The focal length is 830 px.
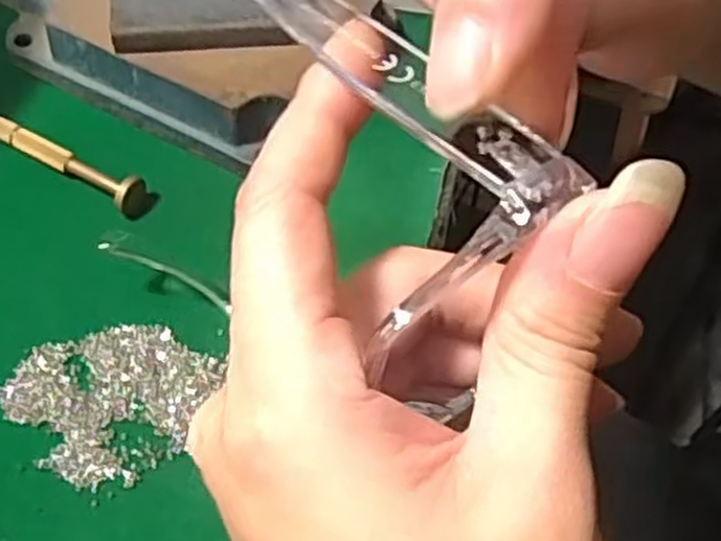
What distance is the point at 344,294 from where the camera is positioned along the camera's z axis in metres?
0.166

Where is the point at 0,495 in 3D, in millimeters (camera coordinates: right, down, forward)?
(-120, 75, 264)

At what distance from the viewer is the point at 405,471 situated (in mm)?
132

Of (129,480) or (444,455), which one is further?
(129,480)

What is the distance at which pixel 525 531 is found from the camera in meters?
0.130

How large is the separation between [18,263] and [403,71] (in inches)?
8.32

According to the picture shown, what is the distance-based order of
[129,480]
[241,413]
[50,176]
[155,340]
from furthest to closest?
[50,176], [155,340], [129,480], [241,413]

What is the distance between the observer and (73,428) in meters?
0.278

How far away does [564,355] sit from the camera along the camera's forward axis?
0.453 feet

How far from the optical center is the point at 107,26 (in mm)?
331

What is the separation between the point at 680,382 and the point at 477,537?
1.126 m

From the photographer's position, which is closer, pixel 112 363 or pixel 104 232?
pixel 112 363

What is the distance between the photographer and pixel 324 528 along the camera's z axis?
12.8 centimetres

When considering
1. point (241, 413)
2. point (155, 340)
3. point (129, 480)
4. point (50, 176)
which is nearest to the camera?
point (241, 413)

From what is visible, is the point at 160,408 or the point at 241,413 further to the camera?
the point at 160,408

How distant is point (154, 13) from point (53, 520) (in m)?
0.199

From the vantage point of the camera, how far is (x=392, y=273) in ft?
0.550

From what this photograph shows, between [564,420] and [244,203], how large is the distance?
0.065 metres

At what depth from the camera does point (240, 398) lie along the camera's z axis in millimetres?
136

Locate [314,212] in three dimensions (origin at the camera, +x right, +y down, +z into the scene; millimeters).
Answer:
(-8, -10, 147)

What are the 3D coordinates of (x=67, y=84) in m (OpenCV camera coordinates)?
(-0.127, -0.080, 0.357)

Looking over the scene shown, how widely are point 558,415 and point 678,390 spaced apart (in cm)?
111.9

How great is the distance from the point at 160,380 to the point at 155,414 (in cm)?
1.3
